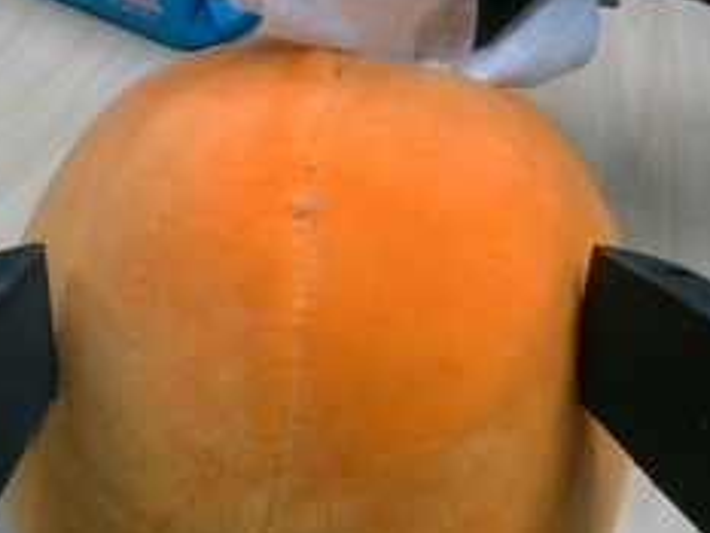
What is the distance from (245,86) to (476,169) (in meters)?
0.034

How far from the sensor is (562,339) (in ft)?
0.316

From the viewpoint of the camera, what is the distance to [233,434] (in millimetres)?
78

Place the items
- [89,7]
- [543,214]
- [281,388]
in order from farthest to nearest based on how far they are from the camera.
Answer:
1. [89,7]
2. [543,214]
3. [281,388]

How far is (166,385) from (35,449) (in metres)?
0.026

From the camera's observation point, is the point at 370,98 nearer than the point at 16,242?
Yes

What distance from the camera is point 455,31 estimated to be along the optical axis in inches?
4.76

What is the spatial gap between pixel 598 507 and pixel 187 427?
0.062 meters

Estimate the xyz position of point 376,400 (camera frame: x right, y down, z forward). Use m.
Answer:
(0.002, 0.016, 0.080)

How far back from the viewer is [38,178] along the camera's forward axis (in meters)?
0.225

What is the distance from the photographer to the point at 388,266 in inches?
3.29

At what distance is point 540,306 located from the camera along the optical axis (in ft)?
0.307

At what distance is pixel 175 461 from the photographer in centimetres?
7.9

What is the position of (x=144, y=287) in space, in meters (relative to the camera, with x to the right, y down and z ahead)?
(-0.027, 0.003, 0.083)

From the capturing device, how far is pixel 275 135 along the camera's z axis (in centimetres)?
8.7

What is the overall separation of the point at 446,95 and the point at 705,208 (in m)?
0.201

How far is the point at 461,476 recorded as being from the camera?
8.4cm

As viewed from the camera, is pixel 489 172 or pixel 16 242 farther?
pixel 16 242

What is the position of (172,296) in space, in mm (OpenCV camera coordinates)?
(-23, 4, 81)

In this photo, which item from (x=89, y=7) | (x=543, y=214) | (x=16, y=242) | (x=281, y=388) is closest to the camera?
(x=281, y=388)

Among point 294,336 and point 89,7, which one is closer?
point 294,336
